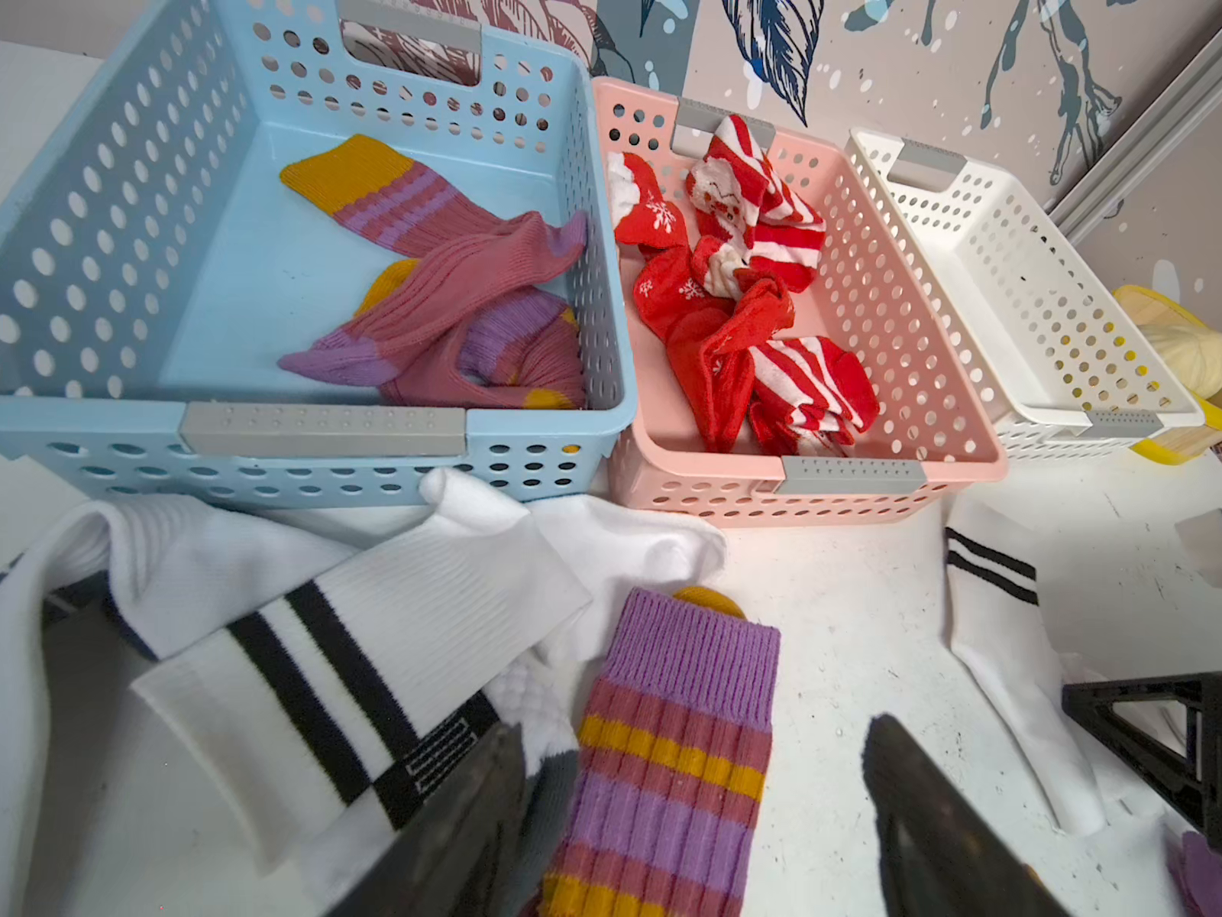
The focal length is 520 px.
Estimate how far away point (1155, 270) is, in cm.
63.6
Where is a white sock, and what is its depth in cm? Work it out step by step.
Location: (302, 698)
Edge pixels: (315, 578), (428, 734)
Size in the image = √((428 − 315)² + (734 − 578)²) = 193 px
Real size ≈ 7.0 cm
Distance from the camera = focal length × real size ÷ size in the image = 520 × 7.0 ÷ 193 = 18.9 cm
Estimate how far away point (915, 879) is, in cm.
7.8
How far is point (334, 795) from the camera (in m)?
0.175
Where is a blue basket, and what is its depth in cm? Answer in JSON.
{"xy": [154, 269], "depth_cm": 23.5}
